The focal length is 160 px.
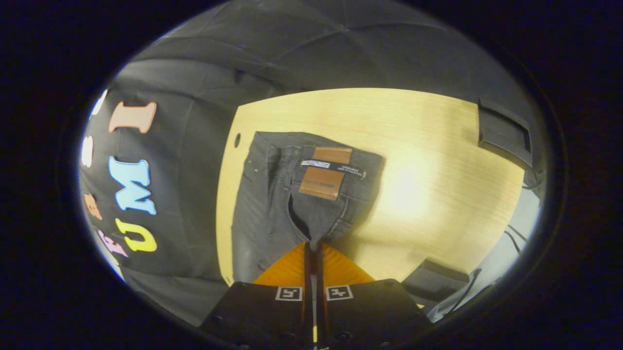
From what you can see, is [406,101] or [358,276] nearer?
[358,276]

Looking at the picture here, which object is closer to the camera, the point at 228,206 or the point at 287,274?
the point at 287,274

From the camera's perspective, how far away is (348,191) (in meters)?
0.16

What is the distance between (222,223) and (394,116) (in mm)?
744

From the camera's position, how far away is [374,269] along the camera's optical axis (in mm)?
156

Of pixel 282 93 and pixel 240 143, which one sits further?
pixel 282 93

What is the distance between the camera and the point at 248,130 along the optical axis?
1.443 ft

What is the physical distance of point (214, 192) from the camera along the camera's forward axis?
71.6 centimetres

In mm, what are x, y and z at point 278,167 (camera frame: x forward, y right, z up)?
(265, -58, 23)

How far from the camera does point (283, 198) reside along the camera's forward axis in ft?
0.78

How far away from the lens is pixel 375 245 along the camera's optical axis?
0.16m

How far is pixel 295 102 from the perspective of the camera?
0.29m

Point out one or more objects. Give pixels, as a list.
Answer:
- waist (321,170)

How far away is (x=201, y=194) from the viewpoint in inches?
26.22

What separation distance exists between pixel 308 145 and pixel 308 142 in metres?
0.01

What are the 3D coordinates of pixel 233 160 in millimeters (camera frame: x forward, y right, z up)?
(509, -283, 77)

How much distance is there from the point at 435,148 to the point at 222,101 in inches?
33.49

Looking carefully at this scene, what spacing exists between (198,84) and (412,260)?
0.98 meters
